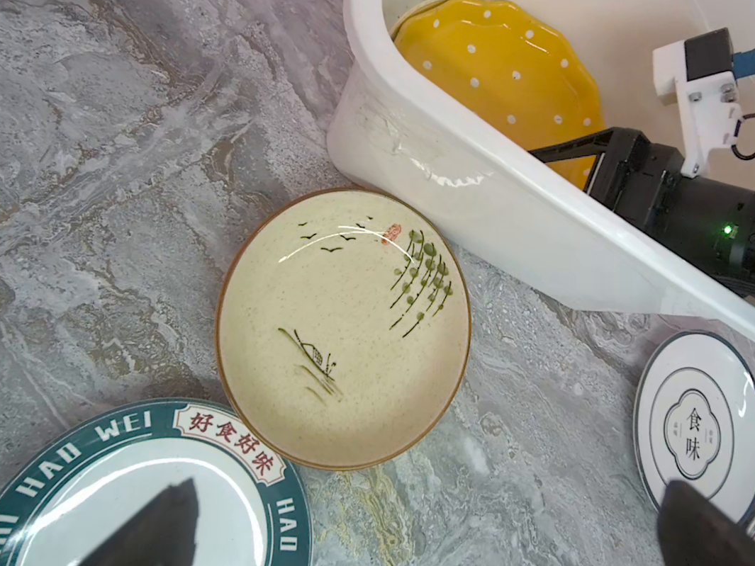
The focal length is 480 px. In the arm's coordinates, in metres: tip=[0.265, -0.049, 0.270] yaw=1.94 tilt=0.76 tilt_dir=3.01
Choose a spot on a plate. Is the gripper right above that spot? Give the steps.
Plate: pixel (344, 307)
Spot straight below the gripper: (266, 385)
Gap right in the picture ≈ 0.053 m
Gap up in the picture ≈ 0.049 m
Picture right, in the arm's axes = (cos(yaw), sin(yaw)) = (cos(1.94), sin(1.94)) = (-0.361, 0.933)
Picture up, in the arm's axes = (-sin(yaw), cos(yaw)) = (-0.933, -0.361)
Move = gap right × picture right + gap up × picture up = 0.053 × (-0.361, 0.933) + 0.049 × (-0.933, -0.361) = (-0.065, 0.032) m
Goal = tip + move = (0.265, -0.049) + (-0.065, 0.032) = (0.200, -0.017) m
Distance to move = √((-0.065)² + 0.032²) = 0.072 m
Lined up (within 0.02 m)? 0.072 ≥ 0.02, so no
